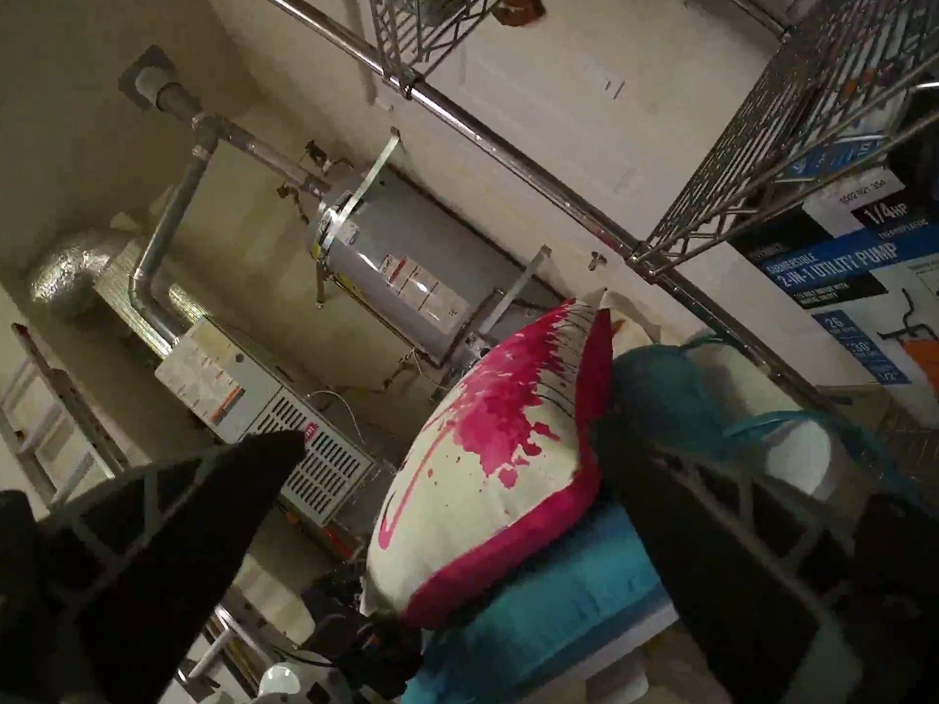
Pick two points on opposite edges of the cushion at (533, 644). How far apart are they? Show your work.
Actual span ≈ 10.1 cm
Edges: (495, 589), (556, 676)
Span in pixels = √((556 − 495)² + (676 − 589)²) = 106 px
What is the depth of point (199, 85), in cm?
258.5
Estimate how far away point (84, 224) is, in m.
2.518
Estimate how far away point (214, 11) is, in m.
2.310
